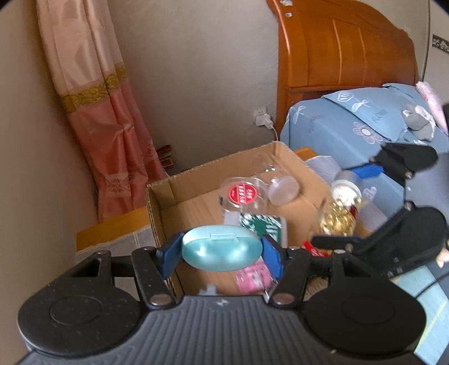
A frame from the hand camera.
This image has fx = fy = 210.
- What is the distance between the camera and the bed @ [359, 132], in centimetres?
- about 72.6 centimetres
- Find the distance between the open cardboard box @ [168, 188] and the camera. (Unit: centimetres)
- about 33.5 centimetres
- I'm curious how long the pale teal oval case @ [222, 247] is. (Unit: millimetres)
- about 54 millimetres
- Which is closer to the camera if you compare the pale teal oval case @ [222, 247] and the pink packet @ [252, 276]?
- the pale teal oval case
